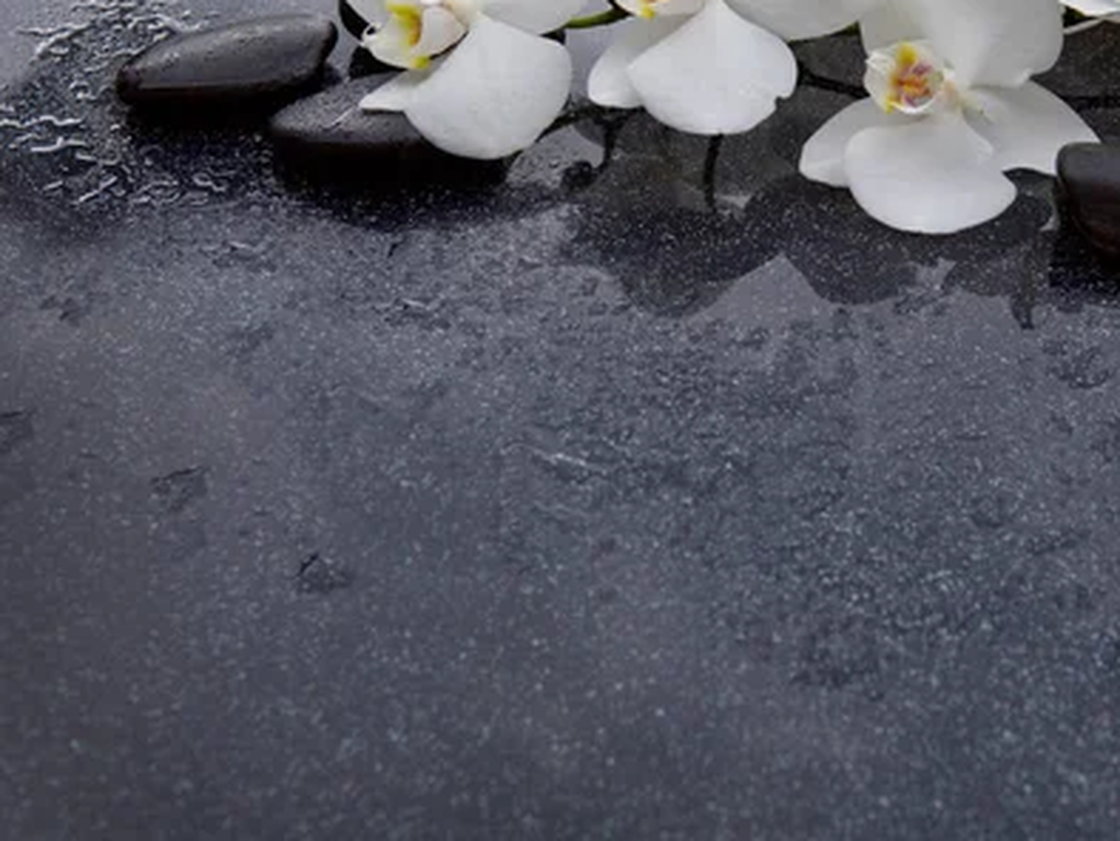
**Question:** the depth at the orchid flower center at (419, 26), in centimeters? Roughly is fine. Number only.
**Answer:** 69

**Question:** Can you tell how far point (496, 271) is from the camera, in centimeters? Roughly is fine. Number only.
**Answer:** 67

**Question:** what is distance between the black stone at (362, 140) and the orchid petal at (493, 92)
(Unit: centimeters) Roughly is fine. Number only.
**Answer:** 4

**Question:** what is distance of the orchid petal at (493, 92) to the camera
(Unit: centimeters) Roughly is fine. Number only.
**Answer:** 69

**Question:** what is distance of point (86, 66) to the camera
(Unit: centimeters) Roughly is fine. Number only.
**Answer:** 73

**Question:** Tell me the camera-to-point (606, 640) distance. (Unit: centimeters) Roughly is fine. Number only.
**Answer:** 60

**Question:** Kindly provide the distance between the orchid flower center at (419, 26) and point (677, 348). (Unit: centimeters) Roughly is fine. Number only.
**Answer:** 12

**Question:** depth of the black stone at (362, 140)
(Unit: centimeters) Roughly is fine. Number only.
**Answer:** 69

